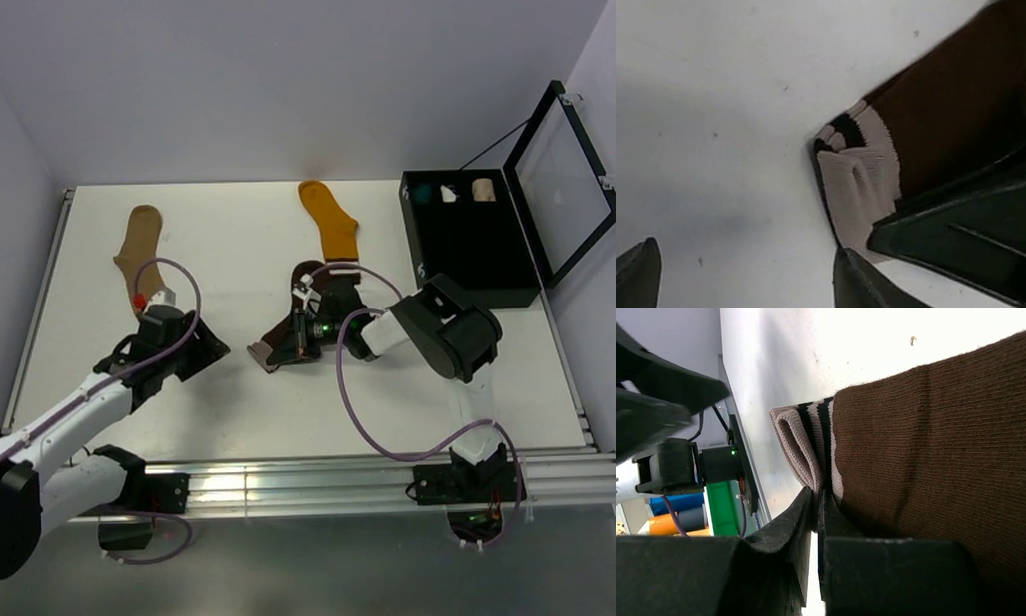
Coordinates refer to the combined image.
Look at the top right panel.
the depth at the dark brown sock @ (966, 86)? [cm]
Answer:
Its depth is about 27.2 centimeters.
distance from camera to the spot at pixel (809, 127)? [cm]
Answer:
Estimated at 22.3 centimeters.
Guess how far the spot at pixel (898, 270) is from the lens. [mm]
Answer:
281 millimeters.
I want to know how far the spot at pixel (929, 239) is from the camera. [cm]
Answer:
The camera is 24.1 centimeters from the spot at pixel (929, 239).
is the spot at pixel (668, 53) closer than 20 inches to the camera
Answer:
yes
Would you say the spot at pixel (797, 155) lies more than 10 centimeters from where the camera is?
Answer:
yes
